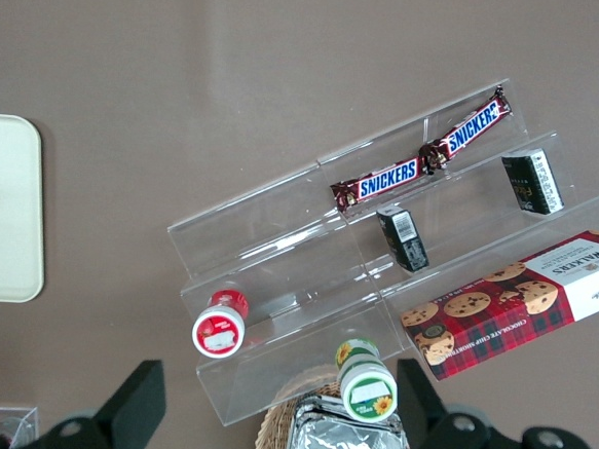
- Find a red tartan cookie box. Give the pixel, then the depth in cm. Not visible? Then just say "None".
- column 520, row 301, 37 cm
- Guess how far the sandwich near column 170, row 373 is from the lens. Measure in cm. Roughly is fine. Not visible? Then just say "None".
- None
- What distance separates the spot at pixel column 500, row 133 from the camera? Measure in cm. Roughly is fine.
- The depth is 57 cm.
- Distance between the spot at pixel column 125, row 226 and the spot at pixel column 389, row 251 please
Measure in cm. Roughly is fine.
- Roughly 38 cm.
